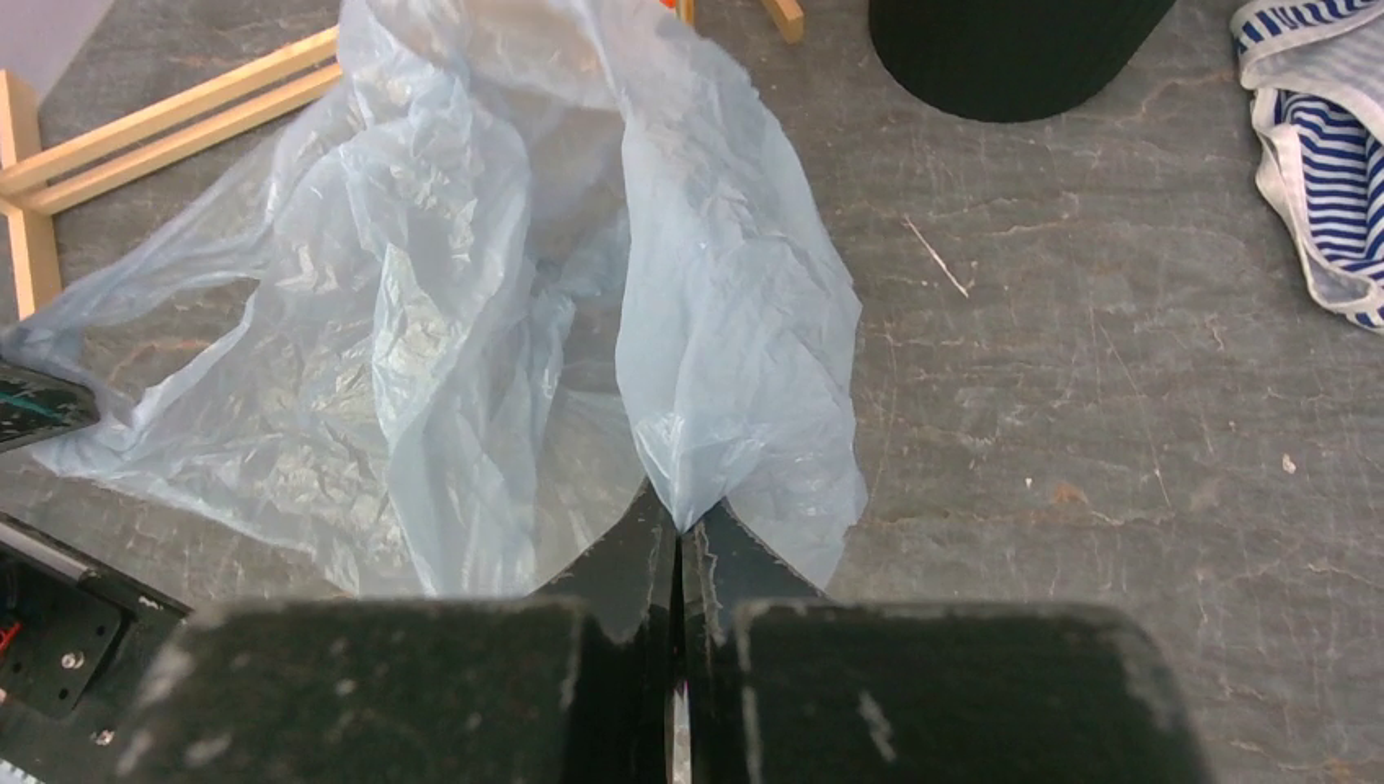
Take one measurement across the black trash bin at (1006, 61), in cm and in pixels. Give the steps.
True size ~ 15.0 cm
Edges: (883, 61), (1126, 61)
Apparent size = 1126 - 883 = 243 px
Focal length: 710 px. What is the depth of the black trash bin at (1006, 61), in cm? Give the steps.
Depth = focal length * true size / apparent size = 710 * 15.0 / 243 = 43.8 cm
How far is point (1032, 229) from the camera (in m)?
0.46
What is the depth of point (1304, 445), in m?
0.40
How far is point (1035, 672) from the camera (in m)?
0.03
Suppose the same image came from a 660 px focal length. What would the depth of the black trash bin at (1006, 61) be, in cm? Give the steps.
Depth = focal length * true size / apparent size = 660 * 15.0 / 243 = 40.7 cm
